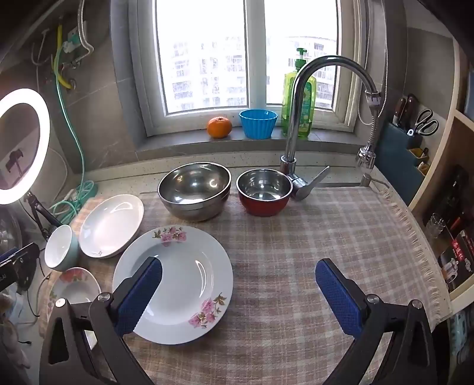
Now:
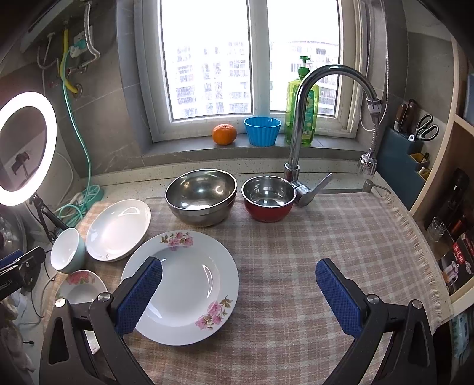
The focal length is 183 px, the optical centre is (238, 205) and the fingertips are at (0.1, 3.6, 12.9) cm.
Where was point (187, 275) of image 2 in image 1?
[180, 272]
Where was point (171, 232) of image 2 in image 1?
[164, 227]
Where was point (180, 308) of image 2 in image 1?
[173, 306]
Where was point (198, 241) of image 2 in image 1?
[191, 236]
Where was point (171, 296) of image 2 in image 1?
[164, 294]
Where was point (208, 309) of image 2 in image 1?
[202, 307]
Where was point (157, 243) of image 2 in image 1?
[150, 238]
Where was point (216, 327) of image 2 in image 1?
[210, 326]
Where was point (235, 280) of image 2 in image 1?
[229, 276]
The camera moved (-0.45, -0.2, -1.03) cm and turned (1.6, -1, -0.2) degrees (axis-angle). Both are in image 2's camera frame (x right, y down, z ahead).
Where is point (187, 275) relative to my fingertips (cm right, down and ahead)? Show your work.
Match in image 1: (180, 272)
Lens distortion: small
With the camera's turn undone = (180, 272) rotated by (-1.6, 1, 0.2) degrees = (183, 277)
Shift in x = 183 - 187 = -4 px, too small to triangulate
Estimated depth: about 28.4 cm
Right of the camera: about -8.6 cm
Down from the camera: about 11.7 cm
Offset = (right, down, depth) - fingertips = (-8.6, 11.7, 28.4) - (0.1, 3.6, 12.9) = (-8.7, 8.1, 15.5) cm
Between the fingers? no
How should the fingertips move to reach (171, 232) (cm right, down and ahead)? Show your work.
Match in image 1: (164, 227)
Lens distortion: small
With the camera's turn undone = (164, 227) rotated by (-1.6, 1, 0.2) degrees = (167, 232)
Shift in x = 167 - 171 = -4 px, too small to triangulate
Estimated depth: about 32.3 cm
Right of the camera: about -12.3 cm
Down from the camera: about 5.0 cm
Offset = (right, down, depth) - fingertips = (-12.3, 5.0, 32.3) - (0.1, 3.6, 12.9) = (-12.4, 1.4, 19.4) cm
Between the fingers? no
